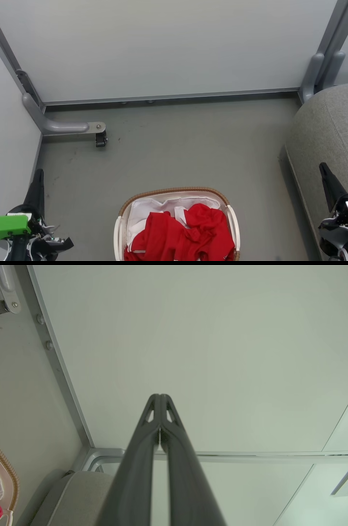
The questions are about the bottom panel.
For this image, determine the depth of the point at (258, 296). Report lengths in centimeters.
around 52.3 centimeters
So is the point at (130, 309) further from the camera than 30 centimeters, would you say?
yes
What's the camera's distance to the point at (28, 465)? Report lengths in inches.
around 22.2 inches
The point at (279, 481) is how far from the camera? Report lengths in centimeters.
around 102.6 centimeters
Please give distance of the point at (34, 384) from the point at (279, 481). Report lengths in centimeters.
around 127.4 centimeters
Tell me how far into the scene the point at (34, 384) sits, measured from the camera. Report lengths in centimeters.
around 59.1 centimeters
